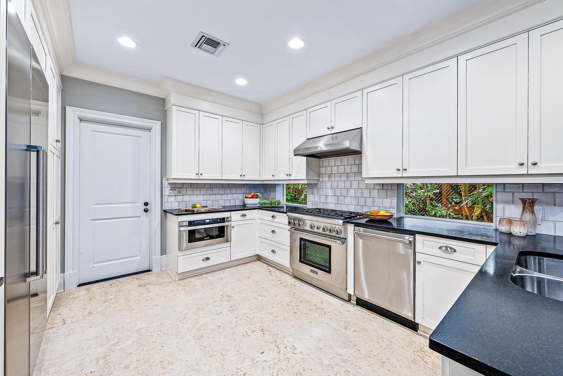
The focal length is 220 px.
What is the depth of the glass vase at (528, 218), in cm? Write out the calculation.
Edge pixels: (528, 197), (527, 234)
Physical size ≈ 30.8 cm
Size in pixels = √((528 − 527)² + (234 − 197)²) = 37 px
Distance = focal length × physical size ÷ size in pixels = 220 × 30.8 ÷ 37 = 183.1 cm
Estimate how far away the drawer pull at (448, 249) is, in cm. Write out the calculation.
Edge pixels: (438, 247), (456, 250)
Physical size ≈ 14.9 cm
Size in pixels = √((456 − 438)² + (250 − 247)²) = 18 px
Distance = focal length × physical size ÷ size in pixels = 220 × 14.9 ÷ 18 = 182.1 cm
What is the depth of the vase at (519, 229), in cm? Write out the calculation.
Edge pixels: (510, 228), (527, 228)
Physical size ≈ 13.1 cm
Size in pixels = 527 − 510 = 17 px
Distance = focal length × physical size ÷ size in pixels = 220 × 13.1 ÷ 17 = 169.5 cm
